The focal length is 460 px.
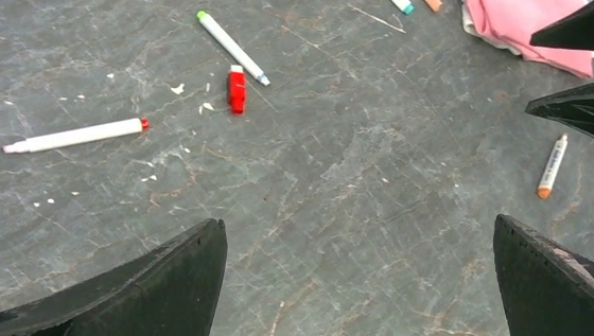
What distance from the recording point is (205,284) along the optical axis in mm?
132

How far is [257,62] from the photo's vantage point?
40.3 cm

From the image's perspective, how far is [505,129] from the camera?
483 mm

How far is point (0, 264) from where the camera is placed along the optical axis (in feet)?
0.932

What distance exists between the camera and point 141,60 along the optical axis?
0.367 m

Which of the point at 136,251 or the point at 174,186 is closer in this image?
the point at 136,251

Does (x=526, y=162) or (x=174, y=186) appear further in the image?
(x=526, y=162)

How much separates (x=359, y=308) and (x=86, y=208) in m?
0.198

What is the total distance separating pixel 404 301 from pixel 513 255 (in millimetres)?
252

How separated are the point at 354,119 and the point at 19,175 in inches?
9.86

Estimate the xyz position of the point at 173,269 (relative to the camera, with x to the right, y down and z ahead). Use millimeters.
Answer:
(-28, 24, 111)

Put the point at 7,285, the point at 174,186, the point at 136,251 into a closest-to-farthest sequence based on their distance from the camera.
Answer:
the point at 7,285 → the point at 136,251 → the point at 174,186

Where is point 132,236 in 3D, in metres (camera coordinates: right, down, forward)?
(-0.104, 0.044, 0.312)

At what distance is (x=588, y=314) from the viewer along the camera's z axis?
0.256ft

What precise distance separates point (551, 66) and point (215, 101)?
449mm

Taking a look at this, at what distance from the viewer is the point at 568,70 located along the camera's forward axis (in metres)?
0.567

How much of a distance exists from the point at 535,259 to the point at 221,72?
0.322 metres

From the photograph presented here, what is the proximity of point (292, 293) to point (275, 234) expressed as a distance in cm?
4.4

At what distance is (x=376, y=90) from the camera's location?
17.21 inches

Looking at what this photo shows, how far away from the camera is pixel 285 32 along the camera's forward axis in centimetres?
42.8

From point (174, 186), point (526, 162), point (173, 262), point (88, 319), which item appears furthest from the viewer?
point (526, 162)

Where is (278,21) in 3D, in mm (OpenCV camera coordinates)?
(-16, -135, 430)

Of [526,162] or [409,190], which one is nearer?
[409,190]
